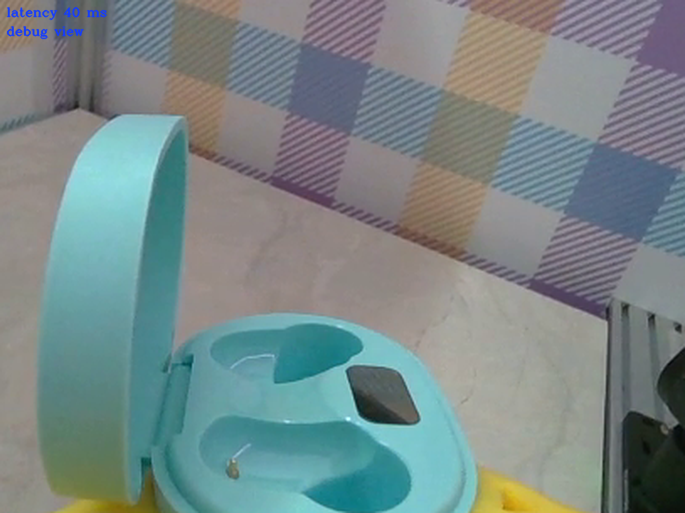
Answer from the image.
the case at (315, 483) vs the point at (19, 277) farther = point at (19, 277)
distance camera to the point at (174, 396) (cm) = 8
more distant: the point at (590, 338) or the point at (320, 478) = point at (590, 338)
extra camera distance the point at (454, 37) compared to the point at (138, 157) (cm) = 66
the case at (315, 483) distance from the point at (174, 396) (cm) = 2
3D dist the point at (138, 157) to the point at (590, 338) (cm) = 69
